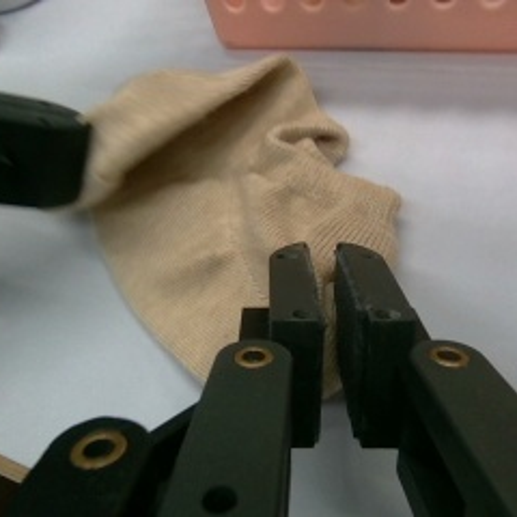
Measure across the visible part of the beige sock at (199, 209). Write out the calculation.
True size ≈ 7.4 cm
Edges: (110, 266), (334, 124)
Size in the image = √((334 − 110)² + (266 − 124)²) = 265 px
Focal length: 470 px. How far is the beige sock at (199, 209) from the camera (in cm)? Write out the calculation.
Distance from the camera = focal length × true size ÷ size in the image = 470 × 7.4 ÷ 265 = 13.1 cm
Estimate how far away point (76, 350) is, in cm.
12.3
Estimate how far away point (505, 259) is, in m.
0.116
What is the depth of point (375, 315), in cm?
7.1
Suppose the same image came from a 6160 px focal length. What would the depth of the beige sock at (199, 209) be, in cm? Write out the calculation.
Distance from the camera = focal length × true size ÷ size in the image = 6160 × 7.4 ÷ 265 = 172.0 cm
